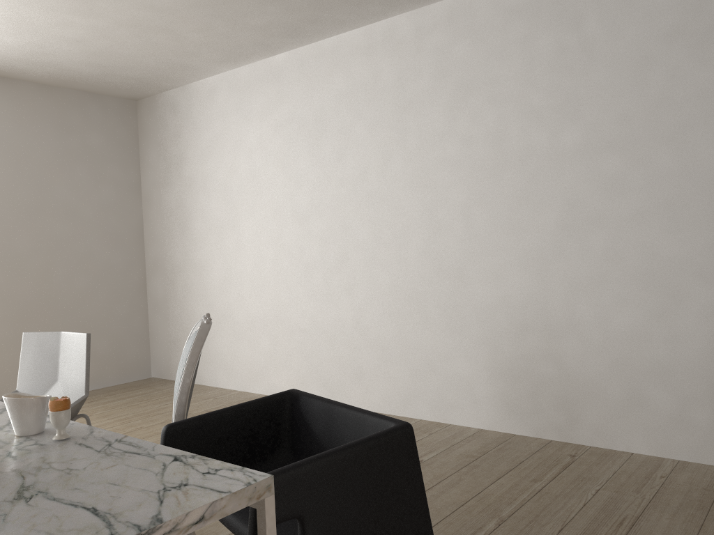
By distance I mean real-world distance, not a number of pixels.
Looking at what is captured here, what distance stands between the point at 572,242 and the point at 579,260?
0.09m

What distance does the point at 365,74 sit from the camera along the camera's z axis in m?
3.77

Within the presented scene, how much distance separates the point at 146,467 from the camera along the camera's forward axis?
128 centimetres

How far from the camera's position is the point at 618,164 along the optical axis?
2.89 meters

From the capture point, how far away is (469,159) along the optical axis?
3365 millimetres

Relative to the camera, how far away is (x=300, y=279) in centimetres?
419

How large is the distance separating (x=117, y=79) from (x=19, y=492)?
4.07 m

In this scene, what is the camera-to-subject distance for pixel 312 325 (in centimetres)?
414

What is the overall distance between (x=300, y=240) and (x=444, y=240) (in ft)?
3.66

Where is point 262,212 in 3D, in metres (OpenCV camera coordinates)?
(-0.67, -0.39, 4.39)

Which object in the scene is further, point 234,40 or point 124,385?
point 124,385

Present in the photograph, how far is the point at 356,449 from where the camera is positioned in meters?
1.39

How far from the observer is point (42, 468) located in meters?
1.30

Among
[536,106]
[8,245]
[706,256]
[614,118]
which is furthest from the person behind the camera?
[8,245]

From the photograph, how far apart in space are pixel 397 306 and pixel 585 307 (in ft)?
3.64

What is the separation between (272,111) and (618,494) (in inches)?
124

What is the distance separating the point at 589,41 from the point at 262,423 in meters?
2.35

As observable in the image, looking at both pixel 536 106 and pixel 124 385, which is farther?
pixel 124 385

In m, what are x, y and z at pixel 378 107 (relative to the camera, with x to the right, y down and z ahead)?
(0.13, -0.96, 3.72)

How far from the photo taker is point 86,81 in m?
4.64

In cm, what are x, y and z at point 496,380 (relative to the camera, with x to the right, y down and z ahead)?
(75, 61, 333)

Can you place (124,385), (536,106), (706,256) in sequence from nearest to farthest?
(706,256), (536,106), (124,385)

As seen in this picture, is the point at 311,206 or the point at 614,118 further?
the point at 311,206
